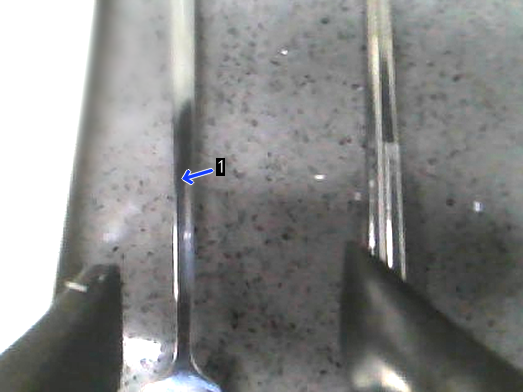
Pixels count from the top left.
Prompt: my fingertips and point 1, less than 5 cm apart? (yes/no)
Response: No.

